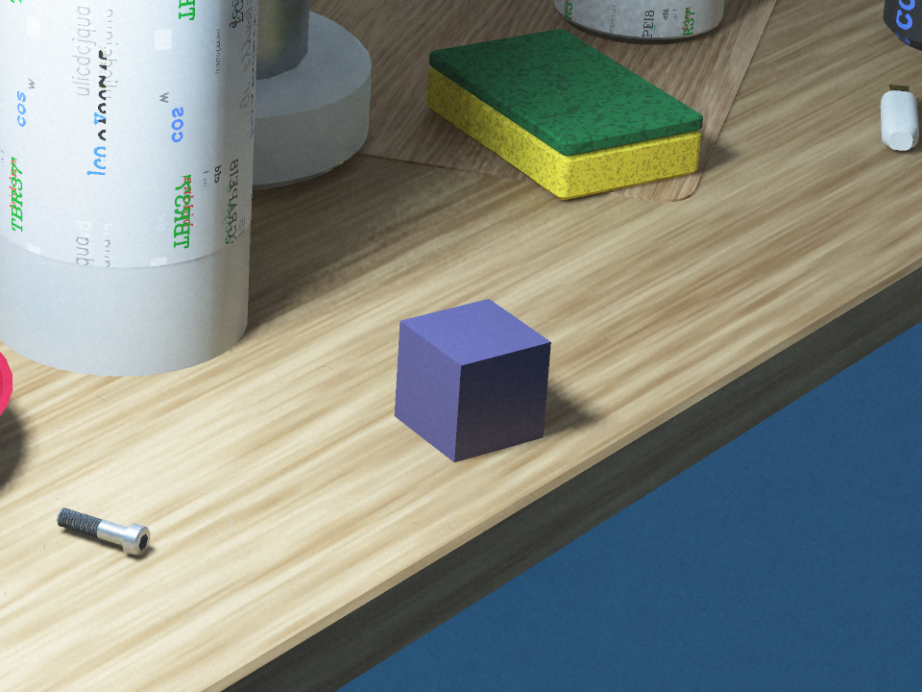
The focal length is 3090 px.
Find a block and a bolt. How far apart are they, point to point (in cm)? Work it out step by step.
Block: pixel (472, 380), depth ≈ 97.5 cm
Bolt: pixel (107, 531), depth ≈ 92.3 cm
Offset across the image ≈ 11.8 cm
Depth offset = 97.5 − 92.3 = 5.2 cm
Straight-line distance = √(offset across the image² + depth offset²) = √(11.8² + 5.2²) = 12.9 cm
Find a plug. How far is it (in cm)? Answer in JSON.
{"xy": [899, 118], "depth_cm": 123.1}
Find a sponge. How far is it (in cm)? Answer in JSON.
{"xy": [564, 113], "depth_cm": 118.0}
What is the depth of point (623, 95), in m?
1.200
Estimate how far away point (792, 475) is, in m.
2.923
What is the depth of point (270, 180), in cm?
115.5
